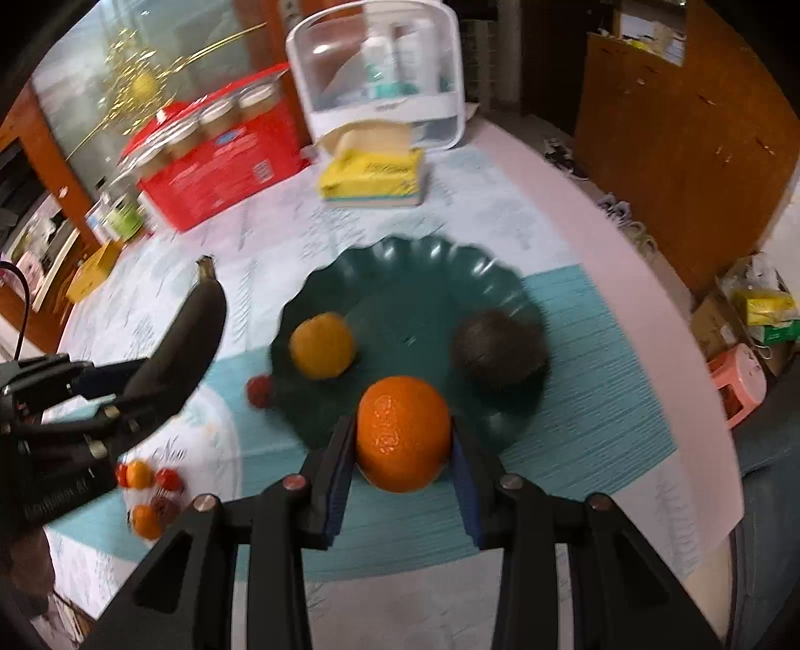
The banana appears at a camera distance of 0.126 metres.
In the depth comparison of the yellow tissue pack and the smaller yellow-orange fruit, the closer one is the smaller yellow-orange fruit.
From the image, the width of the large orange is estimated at 0.034 metres.
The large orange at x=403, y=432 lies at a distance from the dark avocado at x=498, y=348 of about 0.139 metres.
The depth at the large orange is 0.099 metres.
